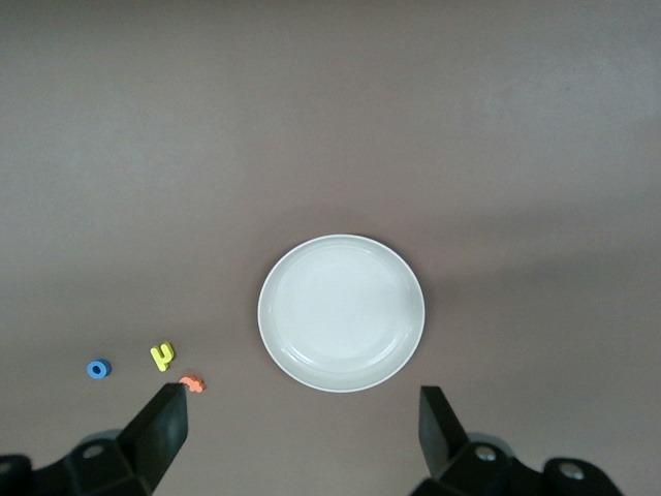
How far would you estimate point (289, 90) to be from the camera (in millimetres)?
449

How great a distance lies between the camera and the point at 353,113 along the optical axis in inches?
17.85

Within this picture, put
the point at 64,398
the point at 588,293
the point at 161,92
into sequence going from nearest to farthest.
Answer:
the point at 161,92 → the point at 588,293 → the point at 64,398

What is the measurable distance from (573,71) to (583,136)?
0.07 meters

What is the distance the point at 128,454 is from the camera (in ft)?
0.37

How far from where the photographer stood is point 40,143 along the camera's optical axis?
463mm

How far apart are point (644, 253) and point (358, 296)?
1.152 feet

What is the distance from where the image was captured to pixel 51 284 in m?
0.50

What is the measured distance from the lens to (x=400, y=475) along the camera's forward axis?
1.779 feet

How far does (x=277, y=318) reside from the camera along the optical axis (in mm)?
494

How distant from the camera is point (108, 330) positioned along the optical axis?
507mm

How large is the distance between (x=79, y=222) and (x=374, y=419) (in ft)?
1.47

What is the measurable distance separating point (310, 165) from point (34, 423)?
0.51 meters

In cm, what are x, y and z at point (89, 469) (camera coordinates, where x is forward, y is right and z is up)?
(9.8, -6.1, -5.5)

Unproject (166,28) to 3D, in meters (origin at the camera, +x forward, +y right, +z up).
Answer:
(0.438, -0.184, 0.244)

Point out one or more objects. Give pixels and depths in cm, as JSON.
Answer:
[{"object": "beige plate", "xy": [341, 312], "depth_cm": 49.6}]

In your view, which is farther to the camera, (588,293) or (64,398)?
(64,398)

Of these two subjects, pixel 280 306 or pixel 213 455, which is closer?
pixel 280 306
